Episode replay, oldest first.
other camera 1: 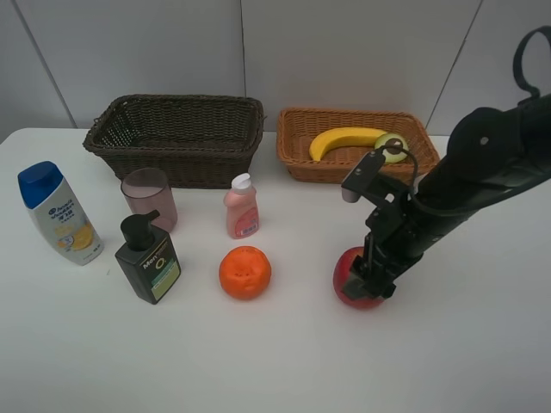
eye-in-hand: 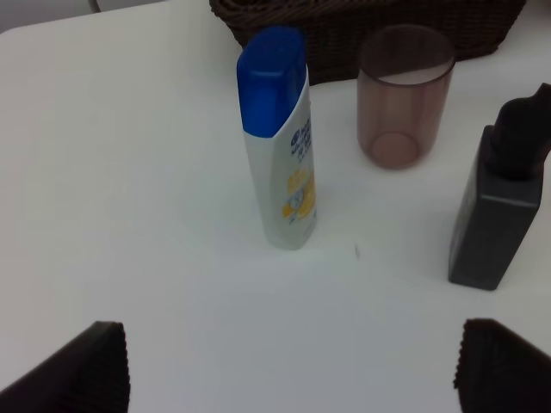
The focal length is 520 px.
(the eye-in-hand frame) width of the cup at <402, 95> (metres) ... 0.07
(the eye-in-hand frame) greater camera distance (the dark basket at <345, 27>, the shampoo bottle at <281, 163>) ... dark basket
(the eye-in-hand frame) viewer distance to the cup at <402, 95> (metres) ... 0.38
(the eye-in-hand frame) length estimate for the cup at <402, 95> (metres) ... 0.12
